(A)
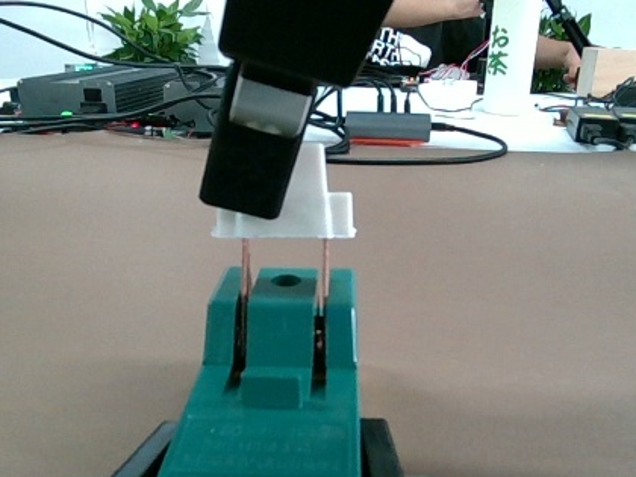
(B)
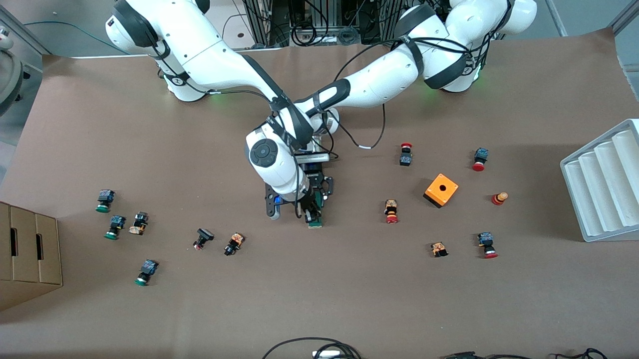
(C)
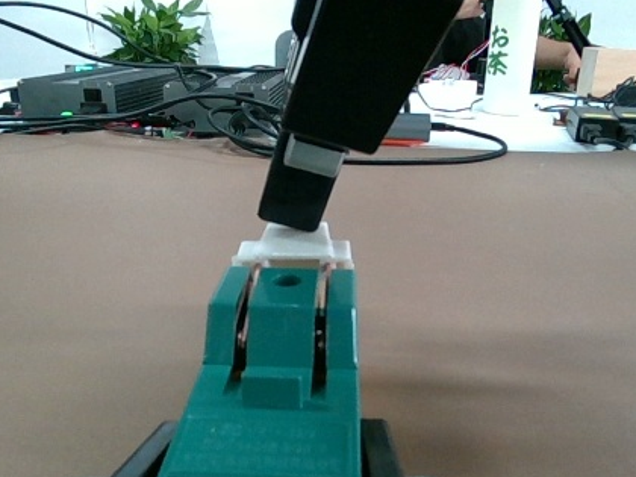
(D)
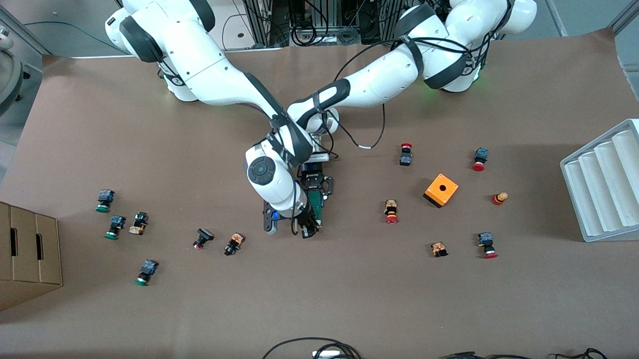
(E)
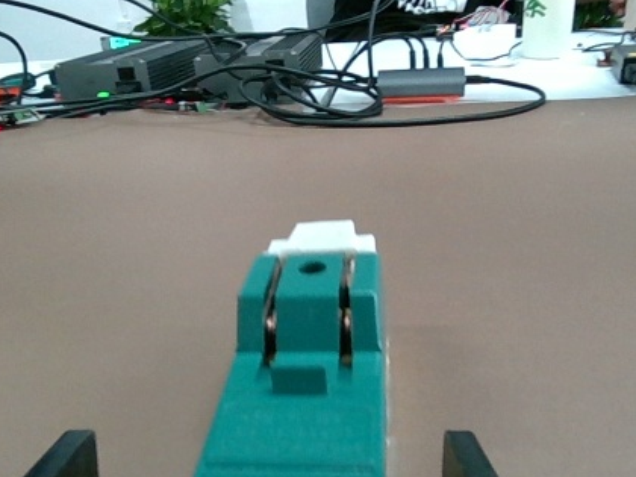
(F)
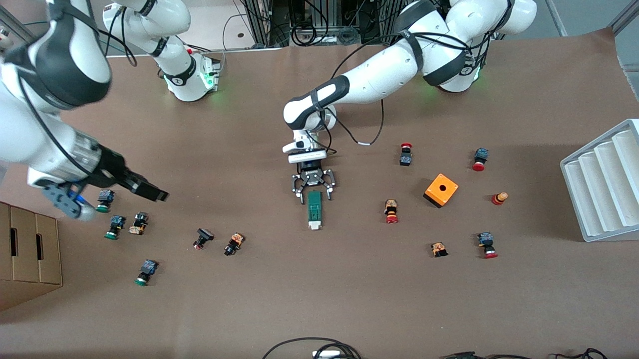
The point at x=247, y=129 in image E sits 56.1 cm from the camera.
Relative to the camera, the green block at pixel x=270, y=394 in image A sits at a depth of 14.5 cm.
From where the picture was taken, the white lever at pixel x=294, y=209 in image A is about 15.8 cm away.
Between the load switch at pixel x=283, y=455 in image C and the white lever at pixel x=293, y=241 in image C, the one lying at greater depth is the white lever.
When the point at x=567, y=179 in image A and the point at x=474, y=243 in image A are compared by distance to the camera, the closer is the point at x=474, y=243 in image A.
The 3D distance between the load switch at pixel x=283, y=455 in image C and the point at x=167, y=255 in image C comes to 21.4 cm.
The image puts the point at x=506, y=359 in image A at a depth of 22.9 cm.
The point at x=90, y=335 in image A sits 24.1 cm from the camera.
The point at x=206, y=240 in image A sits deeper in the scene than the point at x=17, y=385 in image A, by 14.2 cm.
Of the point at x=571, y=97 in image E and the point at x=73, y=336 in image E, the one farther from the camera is the point at x=571, y=97 in image E.
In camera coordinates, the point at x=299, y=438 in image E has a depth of 14.0 cm.
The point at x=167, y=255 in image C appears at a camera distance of 32.6 cm.
